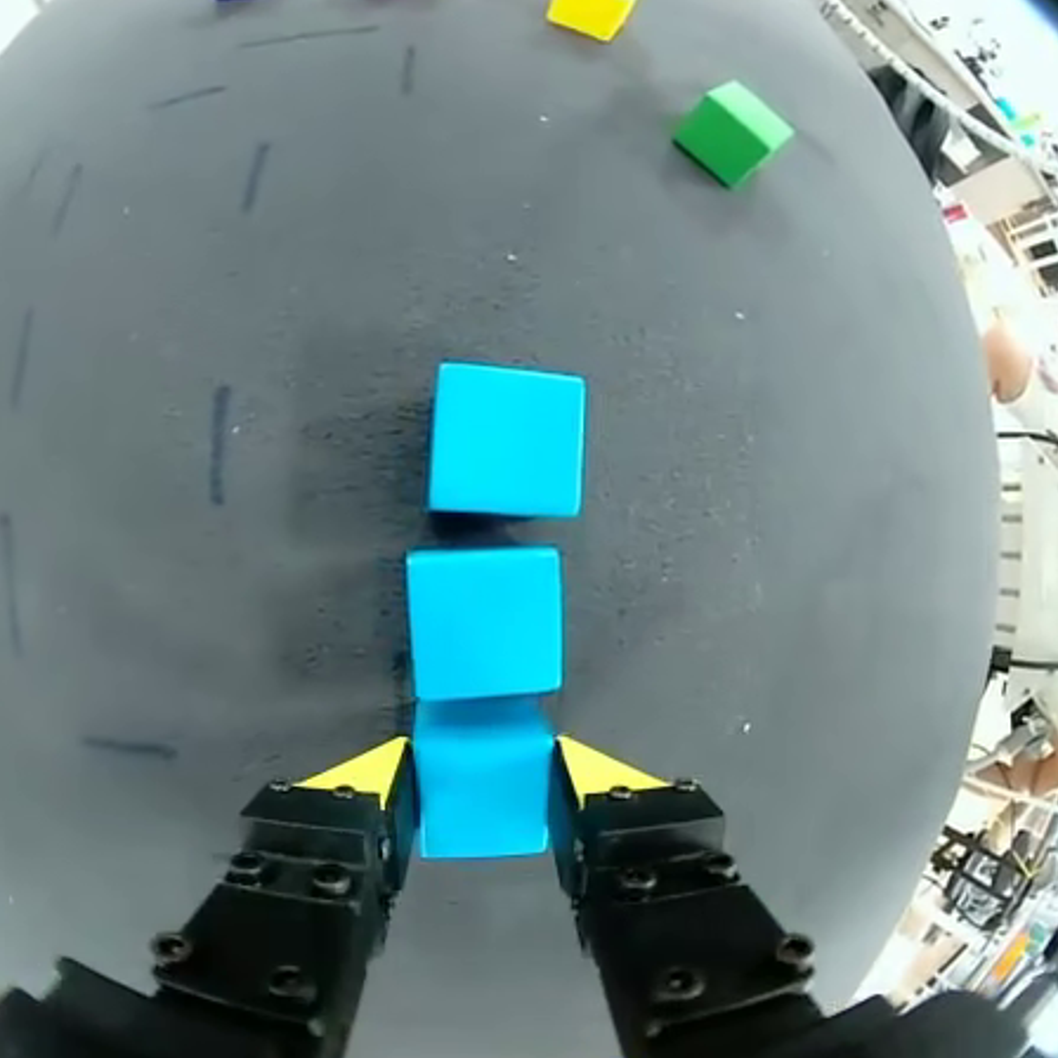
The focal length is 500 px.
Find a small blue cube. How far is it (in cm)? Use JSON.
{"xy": [508, 426], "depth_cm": 9.7}
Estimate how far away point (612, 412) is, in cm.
13.0
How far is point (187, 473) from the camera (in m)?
0.115
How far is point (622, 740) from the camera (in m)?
0.136
